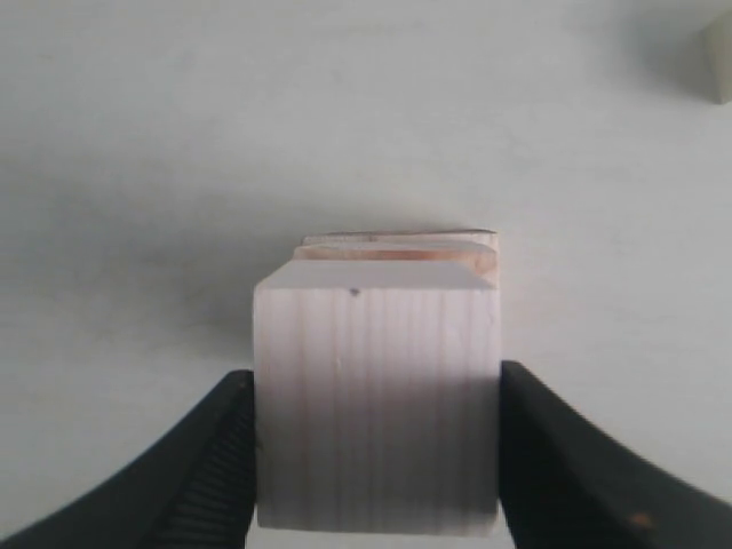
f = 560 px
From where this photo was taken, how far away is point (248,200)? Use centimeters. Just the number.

31.4

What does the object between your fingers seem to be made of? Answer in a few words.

Light-coloured wood

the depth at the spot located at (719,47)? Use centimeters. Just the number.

27.4

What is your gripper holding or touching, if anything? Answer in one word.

Block

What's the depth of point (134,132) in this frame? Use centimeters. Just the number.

32.0

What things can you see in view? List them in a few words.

Wooden blocks, gripper fingers, pale tabletop

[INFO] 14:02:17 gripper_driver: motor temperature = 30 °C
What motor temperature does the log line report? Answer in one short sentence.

The log reports a motor temperature of 30 °C.

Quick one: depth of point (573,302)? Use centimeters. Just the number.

29.4

